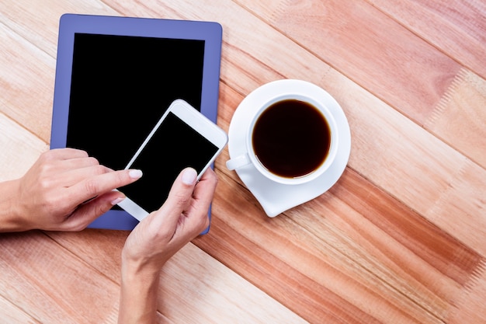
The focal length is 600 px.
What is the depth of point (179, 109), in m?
0.615
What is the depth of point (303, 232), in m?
0.682
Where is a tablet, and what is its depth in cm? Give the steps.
Position in the image: (128, 84)
Endpoints: (58, 148), (192, 22)
Span in the image = √((192 - 58)² + (148 - 22)²) = 184 px
Actual span ≈ 20.5 cm
Depth = focal length · actual span / span in the image = 600 · 20.5 / 184 = 66.8 cm
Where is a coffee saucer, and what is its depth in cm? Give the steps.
Position in the image: (267, 186)
Endpoints: (284, 79), (286, 210)
Span in the image = √((286 - 284)² + (210 - 79)²) = 131 px
Actual span ≈ 14.3 cm
Depth = focal length · actual span / span in the image = 600 · 14.3 / 131 = 65.5 cm
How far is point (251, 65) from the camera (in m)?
0.680
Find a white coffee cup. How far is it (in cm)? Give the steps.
Position in the image: (300, 131)
Endpoints: (227, 168), (334, 120)
Span in the image = √((334 - 227)² + (168 - 120)²) = 117 px
Actual span ≈ 12.6 cm
Depth = focal length · actual span / span in the image = 600 · 12.6 / 117 = 64.6 cm
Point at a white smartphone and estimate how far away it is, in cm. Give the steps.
Position in the image: (171, 155)
Endpoints: (126, 210), (205, 116)
Span in the image = √((205 - 126)² + (210 - 116)²) = 123 px
Actual span ≈ 12.7 cm
Depth = focal length · actual span / span in the image = 600 · 12.7 / 123 = 62.0 cm
